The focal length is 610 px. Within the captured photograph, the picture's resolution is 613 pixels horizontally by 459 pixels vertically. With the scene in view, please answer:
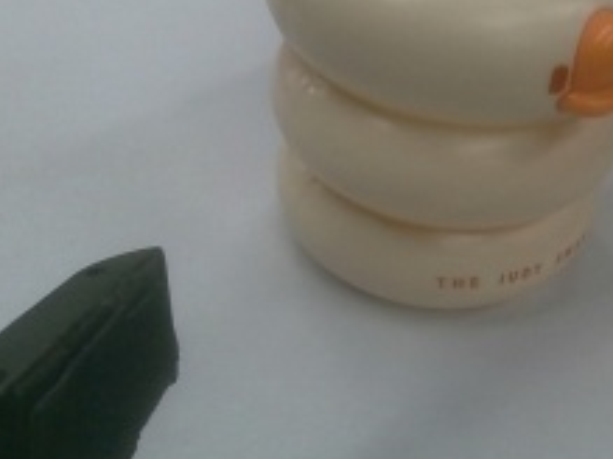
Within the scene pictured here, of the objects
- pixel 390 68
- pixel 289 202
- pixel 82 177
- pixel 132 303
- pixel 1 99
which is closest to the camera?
pixel 132 303

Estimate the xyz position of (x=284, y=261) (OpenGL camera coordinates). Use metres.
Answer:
(-0.007, -0.010, -0.197)

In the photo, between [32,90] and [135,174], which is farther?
[32,90]

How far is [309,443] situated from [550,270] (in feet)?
0.27

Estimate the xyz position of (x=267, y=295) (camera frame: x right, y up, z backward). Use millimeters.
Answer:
(-11, -20, -188)

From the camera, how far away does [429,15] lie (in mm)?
116

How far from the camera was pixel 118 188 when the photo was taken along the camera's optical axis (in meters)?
0.23

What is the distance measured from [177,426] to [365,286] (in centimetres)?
6.2

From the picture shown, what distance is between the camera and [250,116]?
0.841 feet

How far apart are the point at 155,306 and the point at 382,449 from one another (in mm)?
88

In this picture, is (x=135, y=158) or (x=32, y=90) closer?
(x=135, y=158)

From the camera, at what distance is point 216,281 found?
192mm

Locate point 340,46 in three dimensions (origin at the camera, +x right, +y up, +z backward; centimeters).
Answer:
(0.7, 3.9, -12.9)

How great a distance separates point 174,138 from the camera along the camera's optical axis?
245 mm

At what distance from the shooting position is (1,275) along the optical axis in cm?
19.6

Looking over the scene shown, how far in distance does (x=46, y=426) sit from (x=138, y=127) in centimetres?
20.0

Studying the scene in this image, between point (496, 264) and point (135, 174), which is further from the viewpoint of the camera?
point (135, 174)

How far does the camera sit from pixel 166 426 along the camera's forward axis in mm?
158

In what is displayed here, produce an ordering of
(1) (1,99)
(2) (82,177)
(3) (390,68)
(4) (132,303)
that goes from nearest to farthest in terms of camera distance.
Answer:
1. (4) (132,303)
2. (3) (390,68)
3. (2) (82,177)
4. (1) (1,99)

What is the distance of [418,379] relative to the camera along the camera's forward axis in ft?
0.54

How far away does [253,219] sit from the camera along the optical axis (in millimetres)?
212

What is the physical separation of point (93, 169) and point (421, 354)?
13.8 centimetres

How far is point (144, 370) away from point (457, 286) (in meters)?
0.10
